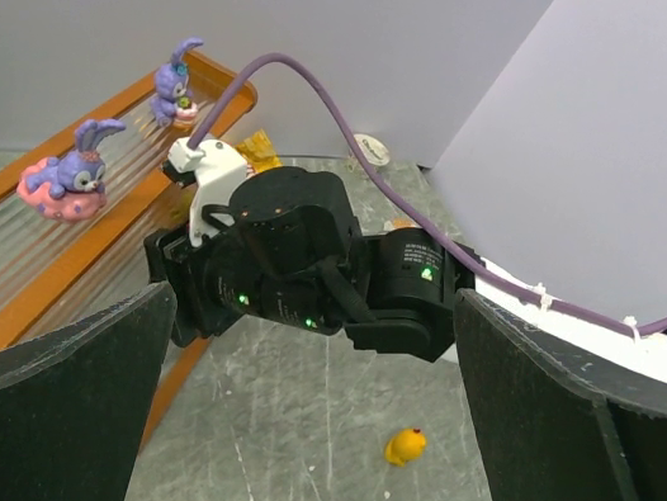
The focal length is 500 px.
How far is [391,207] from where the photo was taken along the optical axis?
1.034 meters

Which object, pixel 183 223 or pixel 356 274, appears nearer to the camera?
pixel 356 274

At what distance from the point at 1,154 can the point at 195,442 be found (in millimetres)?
528

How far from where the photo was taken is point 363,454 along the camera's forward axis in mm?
673

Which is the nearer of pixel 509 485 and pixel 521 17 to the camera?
pixel 509 485

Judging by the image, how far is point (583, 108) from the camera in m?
0.872

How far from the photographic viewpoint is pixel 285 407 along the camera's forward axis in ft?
2.201

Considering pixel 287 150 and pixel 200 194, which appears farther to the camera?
pixel 287 150

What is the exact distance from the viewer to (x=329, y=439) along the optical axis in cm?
66.7

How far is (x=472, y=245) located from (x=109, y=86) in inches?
31.10

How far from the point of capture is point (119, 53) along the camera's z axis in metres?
0.698

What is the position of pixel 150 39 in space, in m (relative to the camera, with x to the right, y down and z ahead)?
(-0.263, -0.302, 0.699)

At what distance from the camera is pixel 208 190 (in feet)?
1.190

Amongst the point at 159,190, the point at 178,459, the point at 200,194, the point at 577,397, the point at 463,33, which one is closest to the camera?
the point at 577,397

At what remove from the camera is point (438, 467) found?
0.705 meters

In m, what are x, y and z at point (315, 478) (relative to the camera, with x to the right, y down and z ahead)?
(-0.023, 0.286, 0.627)

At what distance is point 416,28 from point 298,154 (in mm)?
333

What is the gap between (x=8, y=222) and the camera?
0.364m

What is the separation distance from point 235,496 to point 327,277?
39.2 centimetres

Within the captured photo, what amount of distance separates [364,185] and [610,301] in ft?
1.669

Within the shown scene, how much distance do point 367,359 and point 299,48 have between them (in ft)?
1.685

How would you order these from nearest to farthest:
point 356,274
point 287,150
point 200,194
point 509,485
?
1. point 509,485
2. point 356,274
3. point 200,194
4. point 287,150

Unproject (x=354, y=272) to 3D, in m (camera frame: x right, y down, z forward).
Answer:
(0.014, 0.014, 0.332)
